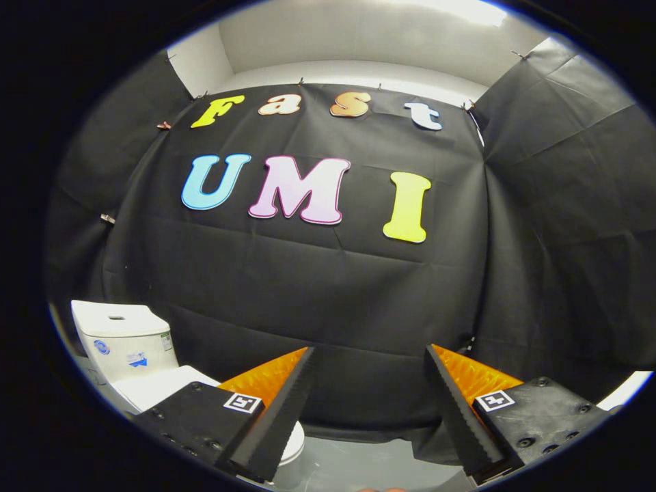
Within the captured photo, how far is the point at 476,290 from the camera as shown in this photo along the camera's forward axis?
670 millimetres

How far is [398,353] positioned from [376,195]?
2.129 feet

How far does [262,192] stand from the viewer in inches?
32.96

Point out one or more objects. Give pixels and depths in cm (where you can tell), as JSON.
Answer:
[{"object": "grey floor", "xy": [367, 465]}, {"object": "black cloth wall", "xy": [339, 288], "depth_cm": 72.2}]

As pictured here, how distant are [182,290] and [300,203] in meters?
0.65

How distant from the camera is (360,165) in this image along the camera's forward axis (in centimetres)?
83.5

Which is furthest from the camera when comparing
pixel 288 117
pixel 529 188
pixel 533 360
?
pixel 288 117

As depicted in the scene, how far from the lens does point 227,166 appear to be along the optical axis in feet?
2.97

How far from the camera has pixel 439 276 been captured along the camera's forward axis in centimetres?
69.8

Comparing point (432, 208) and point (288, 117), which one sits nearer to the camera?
point (432, 208)

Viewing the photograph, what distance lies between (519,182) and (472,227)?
0.29 metres

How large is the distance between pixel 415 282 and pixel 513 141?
78.6cm

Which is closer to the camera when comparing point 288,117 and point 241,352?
point 241,352

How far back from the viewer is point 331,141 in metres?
0.88

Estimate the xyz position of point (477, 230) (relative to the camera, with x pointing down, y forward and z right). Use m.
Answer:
(-0.075, 0.717, 0.563)

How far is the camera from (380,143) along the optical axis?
2.827 ft

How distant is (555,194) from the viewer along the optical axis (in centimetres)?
40.7

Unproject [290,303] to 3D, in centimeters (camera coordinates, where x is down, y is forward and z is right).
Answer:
(21.8, 72.5, -13.3)
